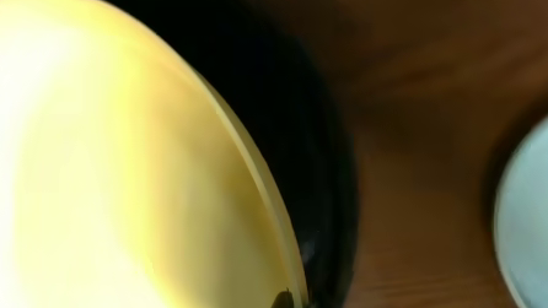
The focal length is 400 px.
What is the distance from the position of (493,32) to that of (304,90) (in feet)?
0.486

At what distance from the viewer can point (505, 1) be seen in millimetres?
295

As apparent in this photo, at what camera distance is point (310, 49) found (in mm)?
293

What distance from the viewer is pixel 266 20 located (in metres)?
0.289

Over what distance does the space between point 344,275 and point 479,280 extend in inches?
3.79

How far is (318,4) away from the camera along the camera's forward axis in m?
0.296

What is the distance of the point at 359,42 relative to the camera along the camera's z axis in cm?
29.2

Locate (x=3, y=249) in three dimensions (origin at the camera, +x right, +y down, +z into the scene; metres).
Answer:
(-0.106, 0.038, 0.158)

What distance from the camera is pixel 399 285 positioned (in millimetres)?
269

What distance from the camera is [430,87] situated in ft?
0.940

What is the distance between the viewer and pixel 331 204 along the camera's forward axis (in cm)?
27.5

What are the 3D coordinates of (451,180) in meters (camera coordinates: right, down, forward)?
(0.127, 0.019, 0.278)

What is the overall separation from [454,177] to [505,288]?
8.6 cm

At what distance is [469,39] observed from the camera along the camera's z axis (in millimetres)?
291

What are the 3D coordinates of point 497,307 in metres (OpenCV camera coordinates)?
(0.157, 0.108, 0.266)

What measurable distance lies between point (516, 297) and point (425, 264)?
0.211 ft

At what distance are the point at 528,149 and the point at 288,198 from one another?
0.174m

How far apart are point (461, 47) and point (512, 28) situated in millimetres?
43
